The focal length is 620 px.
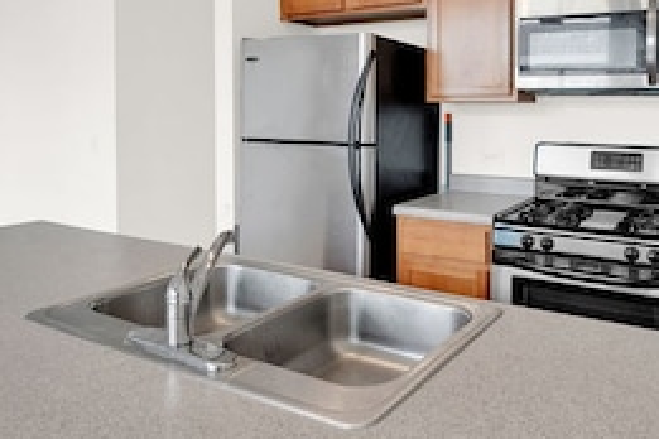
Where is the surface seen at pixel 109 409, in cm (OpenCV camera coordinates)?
(-29, 24, 93)

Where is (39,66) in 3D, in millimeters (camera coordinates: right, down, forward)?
(-1921, -1070, 4209)

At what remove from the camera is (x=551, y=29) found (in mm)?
2414

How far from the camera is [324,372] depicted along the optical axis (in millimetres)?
1408

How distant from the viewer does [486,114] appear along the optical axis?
305 centimetres

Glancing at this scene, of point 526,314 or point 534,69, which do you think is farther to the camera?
point 534,69

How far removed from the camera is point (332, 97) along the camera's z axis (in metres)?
2.65

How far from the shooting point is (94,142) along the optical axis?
3.96 metres

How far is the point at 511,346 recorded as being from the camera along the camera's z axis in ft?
3.52

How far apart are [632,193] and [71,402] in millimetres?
2439

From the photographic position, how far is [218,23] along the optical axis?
2.89m

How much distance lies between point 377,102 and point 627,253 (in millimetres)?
1156

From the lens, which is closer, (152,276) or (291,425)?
(291,425)

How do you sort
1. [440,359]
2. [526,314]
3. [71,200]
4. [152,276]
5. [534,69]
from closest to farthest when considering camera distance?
1. [440,359]
2. [526,314]
3. [152,276]
4. [534,69]
5. [71,200]

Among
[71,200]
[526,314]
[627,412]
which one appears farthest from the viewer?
[71,200]

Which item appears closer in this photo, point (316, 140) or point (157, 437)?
point (157, 437)

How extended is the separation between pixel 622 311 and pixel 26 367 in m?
1.89

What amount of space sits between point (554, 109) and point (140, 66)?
2541 mm

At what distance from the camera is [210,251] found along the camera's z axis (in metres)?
1.21

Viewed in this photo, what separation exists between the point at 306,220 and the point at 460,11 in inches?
46.6

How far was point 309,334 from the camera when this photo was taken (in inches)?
55.1

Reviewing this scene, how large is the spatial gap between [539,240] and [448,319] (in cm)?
118

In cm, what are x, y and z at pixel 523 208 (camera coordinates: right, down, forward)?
(84, -7, 258)
